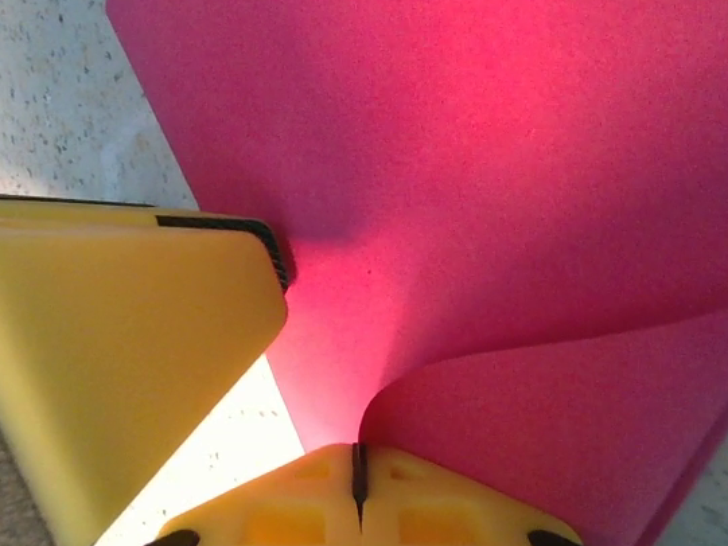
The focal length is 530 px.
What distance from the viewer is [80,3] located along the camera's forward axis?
13.3cm

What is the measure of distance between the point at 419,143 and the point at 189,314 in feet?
0.130

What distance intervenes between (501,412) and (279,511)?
0.034 metres

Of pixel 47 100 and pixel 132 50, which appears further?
pixel 47 100

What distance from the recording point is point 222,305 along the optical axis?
0.068 metres

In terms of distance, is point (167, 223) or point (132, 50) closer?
point (167, 223)

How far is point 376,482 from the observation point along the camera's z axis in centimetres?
7.5

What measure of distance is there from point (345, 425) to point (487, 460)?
34mm

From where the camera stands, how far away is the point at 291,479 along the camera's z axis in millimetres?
76

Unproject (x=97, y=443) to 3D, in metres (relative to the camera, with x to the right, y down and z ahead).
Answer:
(-0.028, 0.018, 0.053)

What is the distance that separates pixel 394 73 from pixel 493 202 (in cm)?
2.4

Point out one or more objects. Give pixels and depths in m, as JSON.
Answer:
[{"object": "paper", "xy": [499, 140], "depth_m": 0.068}]

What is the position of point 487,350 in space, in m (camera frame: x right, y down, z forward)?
(0.018, 0.011, 0.077)

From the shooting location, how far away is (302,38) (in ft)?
0.282

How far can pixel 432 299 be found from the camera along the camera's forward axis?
0.267 ft

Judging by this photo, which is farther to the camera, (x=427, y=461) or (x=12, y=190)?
(x=12, y=190)

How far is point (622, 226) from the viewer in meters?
0.061

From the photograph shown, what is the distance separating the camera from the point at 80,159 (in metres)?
0.156
